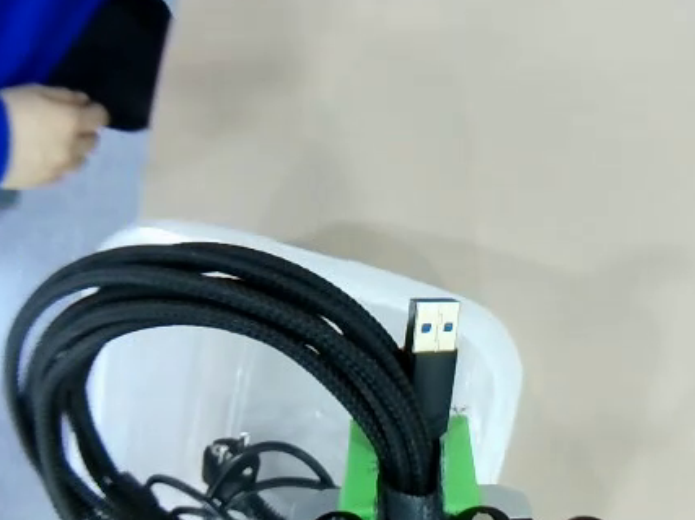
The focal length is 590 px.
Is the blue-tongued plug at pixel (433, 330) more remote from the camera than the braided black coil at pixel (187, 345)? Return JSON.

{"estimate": false}

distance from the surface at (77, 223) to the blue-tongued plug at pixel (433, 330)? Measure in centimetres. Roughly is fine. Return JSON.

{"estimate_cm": 157}

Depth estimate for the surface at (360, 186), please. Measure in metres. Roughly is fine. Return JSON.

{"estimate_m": 0.35}

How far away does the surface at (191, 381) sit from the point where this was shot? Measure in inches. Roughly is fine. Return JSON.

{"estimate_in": 14}

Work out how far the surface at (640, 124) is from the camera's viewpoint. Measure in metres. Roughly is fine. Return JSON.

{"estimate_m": 0.30}

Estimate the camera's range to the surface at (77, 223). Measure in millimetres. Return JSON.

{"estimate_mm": 1499}

